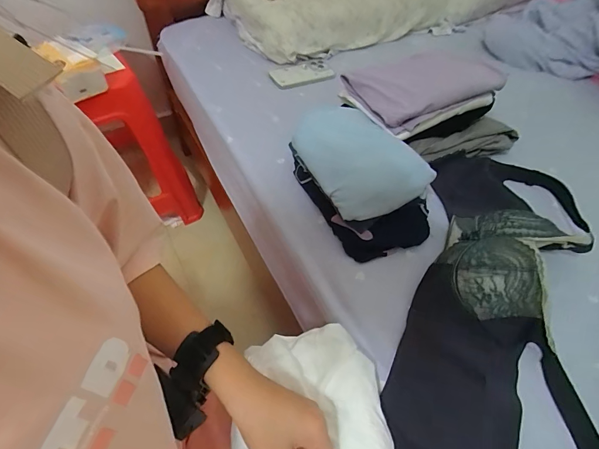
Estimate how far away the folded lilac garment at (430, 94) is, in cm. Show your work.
Opposite edges: (360, 108), (505, 73)
Actual size ≈ 25.1 cm
Size in the image = √((505 − 360)² + (108 − 73)²) = 149 px
Focal length ≈ 340 px
Distance from the camera = focal length × actual size / size in the image = 340 × 25.1 / 149 = 57.3 cm
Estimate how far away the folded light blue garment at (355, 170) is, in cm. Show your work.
Opposite edges: (306, 112), (400, 207)
Actual size ≈ 19.9 cm
Size in the image = √((400 − 306)² + (207 − 112)²) = 134 px
Distance from the camera = focal length × actual size / size in the image = 340 × 19.9 / 134 = 50.5 cm
